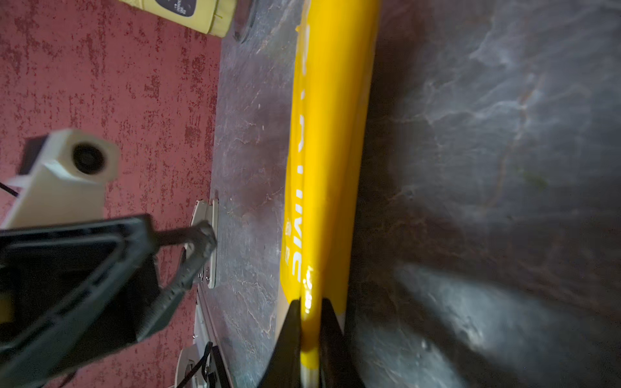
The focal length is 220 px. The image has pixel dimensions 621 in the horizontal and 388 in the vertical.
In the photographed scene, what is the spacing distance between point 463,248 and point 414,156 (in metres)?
0.039

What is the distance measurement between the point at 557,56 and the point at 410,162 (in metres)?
0.051

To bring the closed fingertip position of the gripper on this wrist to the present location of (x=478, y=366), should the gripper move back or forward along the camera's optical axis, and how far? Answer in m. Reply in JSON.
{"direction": "back", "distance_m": 0.018}

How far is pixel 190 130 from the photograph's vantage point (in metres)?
0.477

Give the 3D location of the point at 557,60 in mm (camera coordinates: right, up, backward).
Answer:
(73, 35, -64)

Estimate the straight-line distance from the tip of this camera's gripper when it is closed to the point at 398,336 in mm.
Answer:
46

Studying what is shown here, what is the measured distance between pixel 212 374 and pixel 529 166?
17.02 inches

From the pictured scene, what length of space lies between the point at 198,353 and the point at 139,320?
0.433 metres

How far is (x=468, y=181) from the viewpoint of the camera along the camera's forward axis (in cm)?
8.1

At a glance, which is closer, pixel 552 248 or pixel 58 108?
pixel 552 248

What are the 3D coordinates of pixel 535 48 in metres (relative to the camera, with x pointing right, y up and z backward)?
(0.071, 0.040, -0.067)

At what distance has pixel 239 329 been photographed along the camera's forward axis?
10.80 inches

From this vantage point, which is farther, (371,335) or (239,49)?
(239,49)

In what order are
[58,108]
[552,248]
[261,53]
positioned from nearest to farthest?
[552,248]
[261,53]
[58,108]

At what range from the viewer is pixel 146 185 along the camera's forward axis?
0.449 meters

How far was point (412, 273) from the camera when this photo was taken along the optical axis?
0.318 feet

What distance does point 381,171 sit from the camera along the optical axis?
11.2cm

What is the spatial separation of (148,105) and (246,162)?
0.306m

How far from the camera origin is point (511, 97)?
7.2cm

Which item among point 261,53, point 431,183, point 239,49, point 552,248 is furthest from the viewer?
point 239,49

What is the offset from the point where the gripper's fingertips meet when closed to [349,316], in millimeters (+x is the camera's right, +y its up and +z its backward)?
(26, -19, -32)

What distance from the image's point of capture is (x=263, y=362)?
0.215m

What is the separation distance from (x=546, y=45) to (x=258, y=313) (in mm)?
261

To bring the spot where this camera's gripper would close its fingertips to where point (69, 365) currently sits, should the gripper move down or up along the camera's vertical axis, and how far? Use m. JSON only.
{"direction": "down", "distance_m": 0.032}

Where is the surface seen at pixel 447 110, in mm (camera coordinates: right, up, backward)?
(56, 29, -87)

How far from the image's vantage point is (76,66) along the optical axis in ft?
1.213

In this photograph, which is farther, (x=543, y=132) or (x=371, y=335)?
(x=371, y=335)
